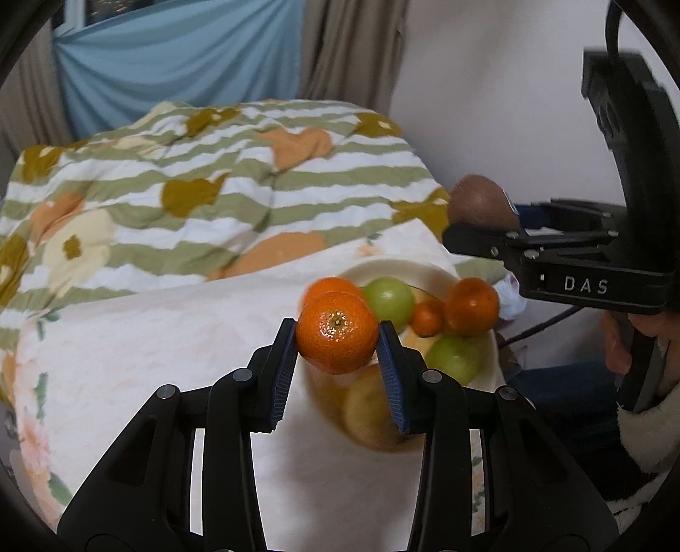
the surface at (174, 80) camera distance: 85.5cm.
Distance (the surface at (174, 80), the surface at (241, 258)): 112.9cm.
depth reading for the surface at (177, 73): 83.5cm.
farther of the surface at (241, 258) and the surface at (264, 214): The surface at (264, 214).
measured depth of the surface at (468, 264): 46.7cm.
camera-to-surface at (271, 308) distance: 25.6cm.
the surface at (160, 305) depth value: 23.7cm.
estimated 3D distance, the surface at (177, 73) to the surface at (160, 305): 126.4cm.
